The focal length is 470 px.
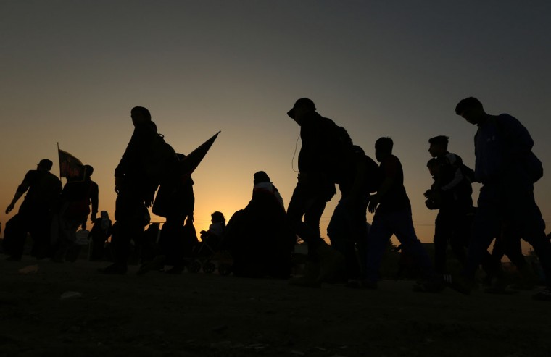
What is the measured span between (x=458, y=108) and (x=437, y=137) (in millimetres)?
1519

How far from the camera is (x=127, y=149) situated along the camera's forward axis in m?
5.62

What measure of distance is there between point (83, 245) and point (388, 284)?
20.2ft

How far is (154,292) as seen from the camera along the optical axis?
145 inches

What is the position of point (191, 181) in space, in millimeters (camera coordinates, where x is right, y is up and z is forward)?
(-1325, -45, 7410)

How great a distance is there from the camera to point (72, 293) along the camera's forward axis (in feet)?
10.8

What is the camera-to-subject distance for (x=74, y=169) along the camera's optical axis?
9531mm

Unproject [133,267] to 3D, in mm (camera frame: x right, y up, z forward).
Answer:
(-2857, -1798, 9523)

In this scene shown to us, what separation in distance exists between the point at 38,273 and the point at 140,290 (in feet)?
6.85

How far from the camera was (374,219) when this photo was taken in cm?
562

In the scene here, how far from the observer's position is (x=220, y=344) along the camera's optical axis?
2236 mm

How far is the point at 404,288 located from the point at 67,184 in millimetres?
6408

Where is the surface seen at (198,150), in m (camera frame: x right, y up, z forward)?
(-1.22, 0.45, 7.47)

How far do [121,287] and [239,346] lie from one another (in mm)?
2075

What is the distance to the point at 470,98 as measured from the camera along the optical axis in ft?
16.1

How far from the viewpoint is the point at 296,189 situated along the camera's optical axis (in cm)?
486

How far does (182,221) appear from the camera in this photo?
6.99 metres
